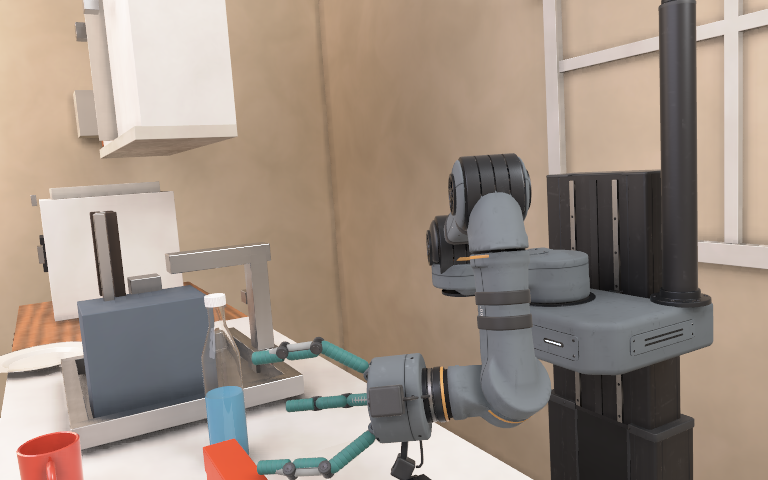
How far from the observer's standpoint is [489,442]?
110.95 inches

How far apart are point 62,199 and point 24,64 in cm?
145.0

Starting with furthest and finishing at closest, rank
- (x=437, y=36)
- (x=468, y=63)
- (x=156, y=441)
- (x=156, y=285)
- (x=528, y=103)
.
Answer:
1. (x=437, y=36)
2. (x=468, y=63)
3. (x=528, y=103)
4. (x=156, y=285)
5. (x=156, y=441)

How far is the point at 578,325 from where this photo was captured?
2.946 ft

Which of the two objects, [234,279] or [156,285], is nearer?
[156,285]

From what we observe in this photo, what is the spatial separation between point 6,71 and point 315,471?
10.501ft

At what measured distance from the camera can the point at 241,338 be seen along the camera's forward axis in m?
1.535

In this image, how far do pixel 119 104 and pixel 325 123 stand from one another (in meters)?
1.922

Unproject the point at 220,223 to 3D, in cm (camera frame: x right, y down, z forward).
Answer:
(-98.0, -9.9, 365.1)

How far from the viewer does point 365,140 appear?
352.8cm

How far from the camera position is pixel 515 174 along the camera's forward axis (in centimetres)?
71.1

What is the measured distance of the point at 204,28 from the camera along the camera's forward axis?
1.830 meters

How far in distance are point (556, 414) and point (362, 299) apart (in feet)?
8.520

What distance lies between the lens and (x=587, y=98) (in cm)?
210.2

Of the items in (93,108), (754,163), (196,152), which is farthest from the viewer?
(196,152)

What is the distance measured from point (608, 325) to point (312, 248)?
3.174 meters

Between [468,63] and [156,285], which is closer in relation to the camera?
[156,285]

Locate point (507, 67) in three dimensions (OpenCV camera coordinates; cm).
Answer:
(49.3, -68.8, 243.0)

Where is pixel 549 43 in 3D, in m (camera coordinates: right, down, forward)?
(0.593, -0.704, 2.184)

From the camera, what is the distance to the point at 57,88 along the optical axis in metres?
3.184

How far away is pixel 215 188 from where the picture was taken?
3.622 meters

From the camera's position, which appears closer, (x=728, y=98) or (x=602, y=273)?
(x=602, y=273)

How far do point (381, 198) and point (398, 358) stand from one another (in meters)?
2.753
